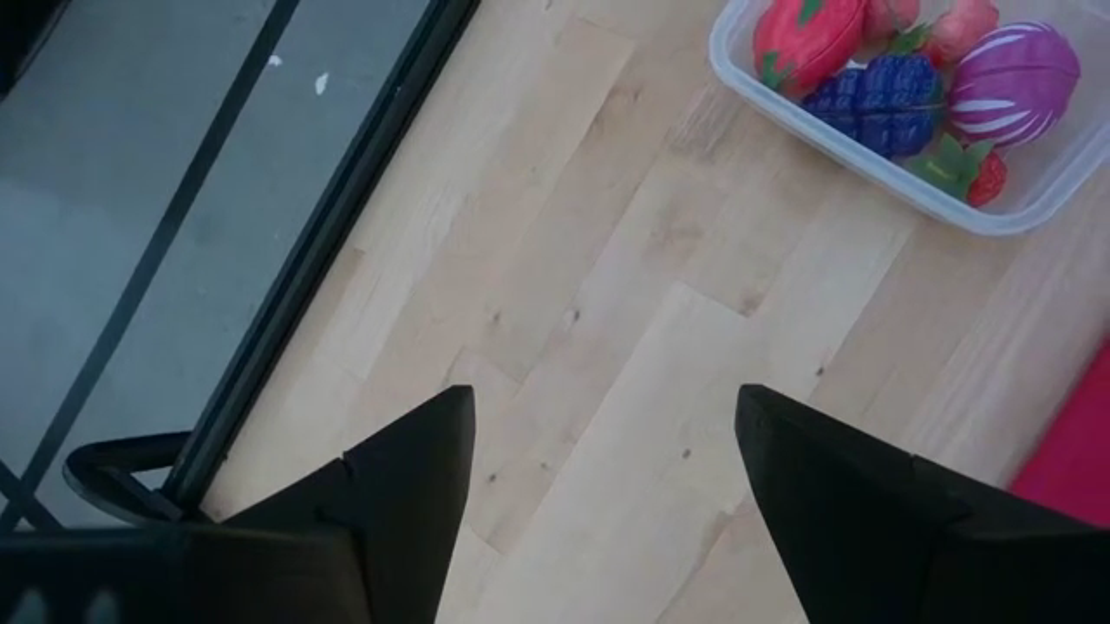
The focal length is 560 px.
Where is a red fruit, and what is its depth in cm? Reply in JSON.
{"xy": [807, 37], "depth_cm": 27.2}
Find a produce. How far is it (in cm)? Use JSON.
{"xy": [1015, 80], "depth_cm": 24.7}
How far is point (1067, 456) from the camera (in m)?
0.26
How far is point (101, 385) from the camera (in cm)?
155.4
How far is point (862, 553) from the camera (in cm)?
6.9
